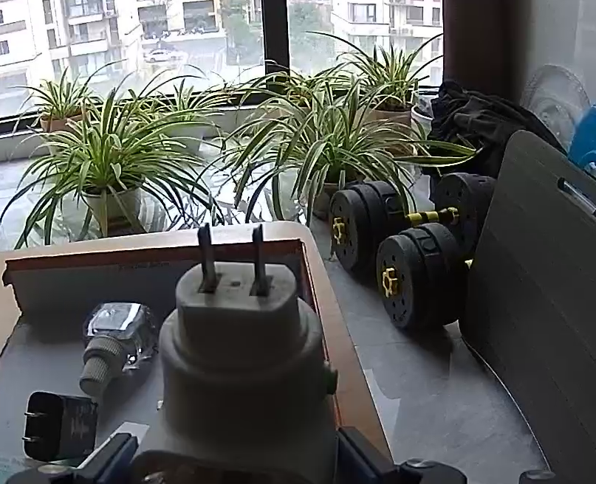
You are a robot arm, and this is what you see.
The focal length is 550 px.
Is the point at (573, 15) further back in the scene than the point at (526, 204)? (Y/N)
Y
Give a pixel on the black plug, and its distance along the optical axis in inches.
(60, 425), 10.2 in
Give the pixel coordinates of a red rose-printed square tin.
No red rose-printed square tin visible
